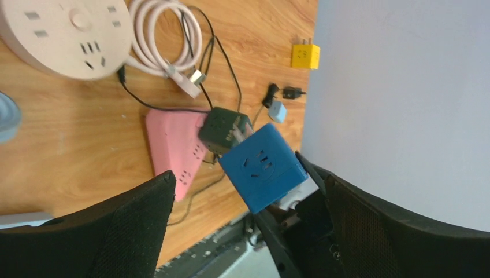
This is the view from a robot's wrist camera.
[request] If you slide a card upward over the picture from the bottom, which of the white power strip located at (69, 36) or the black adapter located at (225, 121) disappears later?
[reply] the white power strip
[request] Between saying the white power strip located at (69, 36) is on the photo's right and saying it is on the photo's left, which is accurate, the first or the second?
[reply] the second
[request] In standard pixel coordinates, does the white power strip located at (69, 36) have a larger x-coordinate than the black adapter?
[reply] no
[request] If the black adapter and the white power strip located at (69, 36) swapped places, would the black adapter look smaller to the camera afterward?
[reply] no
